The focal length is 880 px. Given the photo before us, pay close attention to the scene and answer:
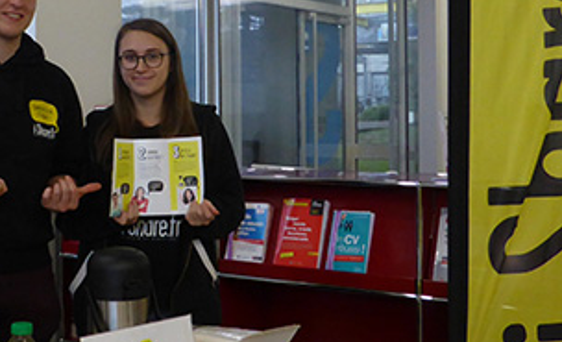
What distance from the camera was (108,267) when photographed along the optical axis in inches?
72.0

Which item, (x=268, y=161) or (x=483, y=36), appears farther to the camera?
(x=268, y=161)

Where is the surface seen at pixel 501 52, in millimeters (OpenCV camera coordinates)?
(687, -372, 2925)

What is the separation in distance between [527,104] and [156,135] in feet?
3.86

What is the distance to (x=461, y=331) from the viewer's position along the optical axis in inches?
115

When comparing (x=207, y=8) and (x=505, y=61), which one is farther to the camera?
(x=207, y=8)

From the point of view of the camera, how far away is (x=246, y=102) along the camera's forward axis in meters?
5.12

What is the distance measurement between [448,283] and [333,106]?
2169 mm

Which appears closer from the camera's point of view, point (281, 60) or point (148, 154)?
point (148, 154)

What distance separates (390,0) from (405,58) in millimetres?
332

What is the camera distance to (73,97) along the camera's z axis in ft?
8.65

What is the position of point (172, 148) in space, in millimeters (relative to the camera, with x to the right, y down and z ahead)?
(-307, -63, 2478)

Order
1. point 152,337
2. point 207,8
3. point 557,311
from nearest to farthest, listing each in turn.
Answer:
point 152,337, point 557,311, point 207,8

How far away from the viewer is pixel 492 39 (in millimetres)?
2926

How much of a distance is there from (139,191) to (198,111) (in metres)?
0.41

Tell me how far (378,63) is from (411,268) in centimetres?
178

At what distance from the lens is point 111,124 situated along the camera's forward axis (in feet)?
8.89

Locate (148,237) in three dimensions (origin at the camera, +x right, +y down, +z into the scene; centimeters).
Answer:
(-40, 20, 261)

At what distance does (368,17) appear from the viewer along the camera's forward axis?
4853mm

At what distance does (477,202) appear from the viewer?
9.57ft

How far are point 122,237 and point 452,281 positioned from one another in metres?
1.08

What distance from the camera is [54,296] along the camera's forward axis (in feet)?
8.13

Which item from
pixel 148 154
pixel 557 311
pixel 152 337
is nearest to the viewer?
pixel 152 337
